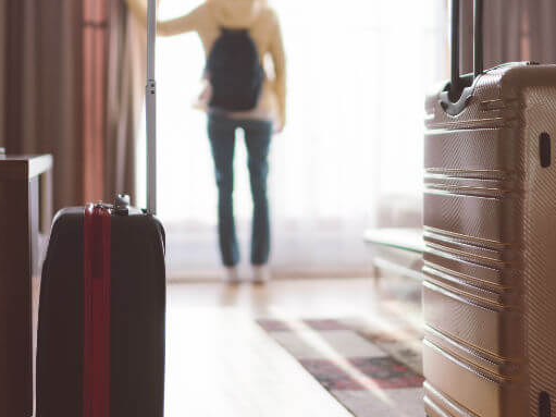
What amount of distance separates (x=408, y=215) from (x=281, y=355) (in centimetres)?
128

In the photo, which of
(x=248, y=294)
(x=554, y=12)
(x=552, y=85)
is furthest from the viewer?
(x=554, y=12)

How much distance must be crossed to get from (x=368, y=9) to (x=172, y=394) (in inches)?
106

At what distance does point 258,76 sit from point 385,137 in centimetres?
80

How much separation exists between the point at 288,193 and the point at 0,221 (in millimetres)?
2961

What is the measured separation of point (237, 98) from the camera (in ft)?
12.4

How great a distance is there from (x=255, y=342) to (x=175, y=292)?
1.06 m

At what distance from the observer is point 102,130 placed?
4.00 m

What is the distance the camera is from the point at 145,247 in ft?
4.32

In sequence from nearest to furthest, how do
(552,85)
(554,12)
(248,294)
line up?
(552,85) < (248,294) < (554,12)

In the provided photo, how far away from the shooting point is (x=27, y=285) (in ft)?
4.46

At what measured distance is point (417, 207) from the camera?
355 centimetres

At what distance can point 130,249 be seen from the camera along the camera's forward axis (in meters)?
1.31

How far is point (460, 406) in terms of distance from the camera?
1.44m

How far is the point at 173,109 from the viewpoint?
13.5 ft

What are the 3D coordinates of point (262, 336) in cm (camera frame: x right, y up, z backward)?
(-5, -39, -274)

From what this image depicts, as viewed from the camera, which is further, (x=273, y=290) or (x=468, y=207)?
(x=273, y=290)

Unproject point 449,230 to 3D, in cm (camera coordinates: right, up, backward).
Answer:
(28, -3, -146)

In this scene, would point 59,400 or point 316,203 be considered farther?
point 316,203

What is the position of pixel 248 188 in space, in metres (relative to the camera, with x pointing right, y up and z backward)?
(-0.14, 0.09, -4.10)

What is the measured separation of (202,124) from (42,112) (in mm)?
724

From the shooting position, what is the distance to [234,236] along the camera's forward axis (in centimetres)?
391

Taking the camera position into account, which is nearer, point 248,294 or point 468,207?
point 468,207
